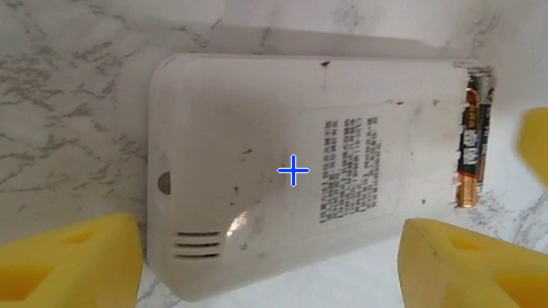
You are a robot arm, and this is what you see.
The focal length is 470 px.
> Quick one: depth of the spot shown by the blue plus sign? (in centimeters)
10.7 centimeters
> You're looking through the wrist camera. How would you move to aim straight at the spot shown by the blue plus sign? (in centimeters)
Right 0.5 centimeters / up 0.5 centimeters
